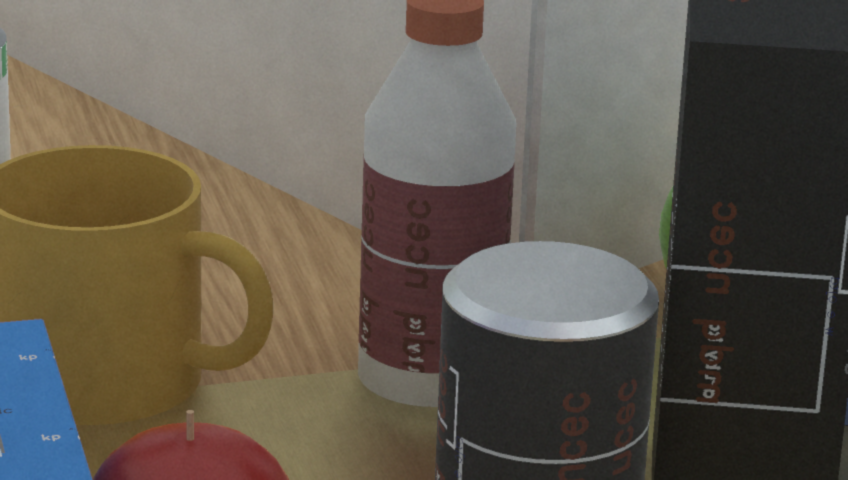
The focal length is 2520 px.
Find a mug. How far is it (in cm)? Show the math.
Location: (119, 276)
Opposite edges: (30, 153), (197, 386)
Size in the image = sqrt((197 - 30)^2 + (386 - 153)^2) = 287 px
Physical size: about 11.6 cm
Depth = focal length * physical size / size in the image = 2520 * 11.6 / 287 = 101.9 cm
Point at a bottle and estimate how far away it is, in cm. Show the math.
Location: (428, 192)
Opposite edges: (362, 200), (511, 205)
Size in the image = sqrt((511 - 362)^2 + (205 - 200)^2) = 149 px
Physical size: about 5.9 cm
Depth = focal length * physical size / size in the image = 2520 * 5.9 / 149 = 99.8 cm
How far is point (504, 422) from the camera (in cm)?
84.6
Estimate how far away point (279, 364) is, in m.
1.045
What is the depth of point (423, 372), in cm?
100.4
